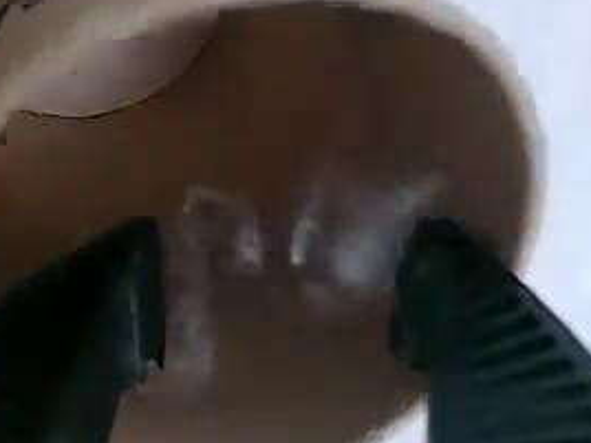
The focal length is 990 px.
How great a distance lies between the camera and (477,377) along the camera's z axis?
0.105 metres

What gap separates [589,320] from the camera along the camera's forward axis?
0.720ft

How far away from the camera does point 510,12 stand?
18.1cm

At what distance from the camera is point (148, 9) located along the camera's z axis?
0.091m

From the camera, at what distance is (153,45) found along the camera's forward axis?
17.8 centimetres

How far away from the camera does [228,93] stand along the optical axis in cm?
17.2

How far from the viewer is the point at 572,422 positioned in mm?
98

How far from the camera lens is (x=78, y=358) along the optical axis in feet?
0.350

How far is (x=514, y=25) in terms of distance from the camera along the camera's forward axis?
0.598ft
